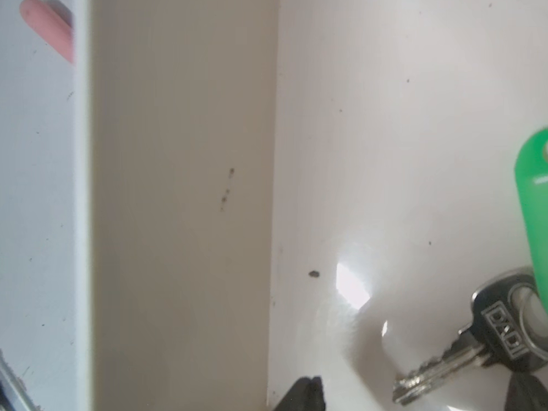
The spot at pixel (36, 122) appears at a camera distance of 23.3 centimetres.
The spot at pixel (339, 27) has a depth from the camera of 11.0 centimetres.
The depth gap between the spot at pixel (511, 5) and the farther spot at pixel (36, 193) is 15.3 centimetres.
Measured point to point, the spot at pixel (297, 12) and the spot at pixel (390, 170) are 5.6 centimetres apart.
